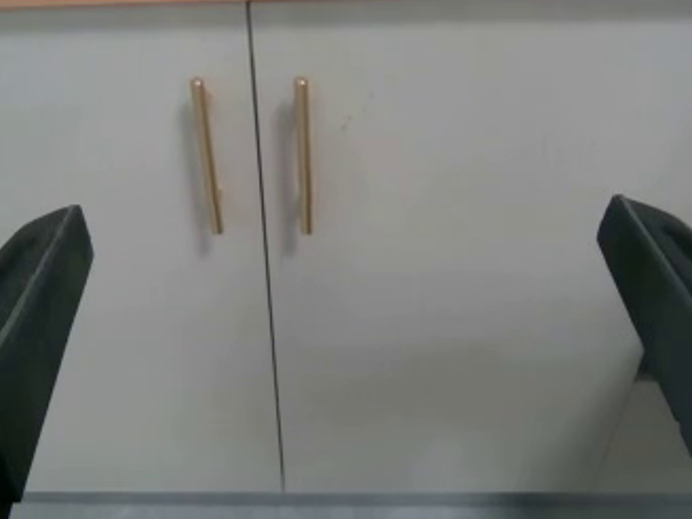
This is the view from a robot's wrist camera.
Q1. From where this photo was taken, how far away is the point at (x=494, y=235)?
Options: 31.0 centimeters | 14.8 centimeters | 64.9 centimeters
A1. 64.9 centimeters

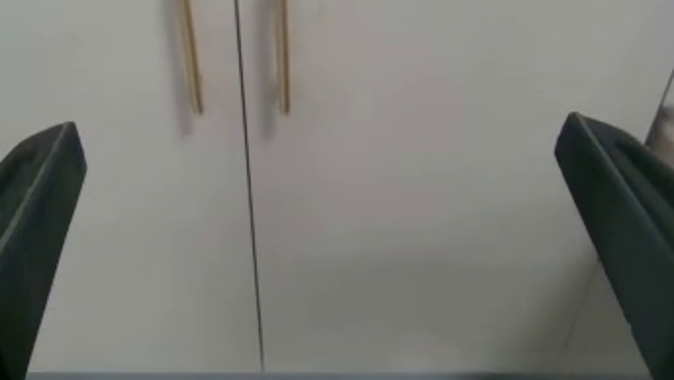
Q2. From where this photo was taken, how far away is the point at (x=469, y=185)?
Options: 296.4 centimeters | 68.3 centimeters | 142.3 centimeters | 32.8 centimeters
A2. 68.3 centimeters

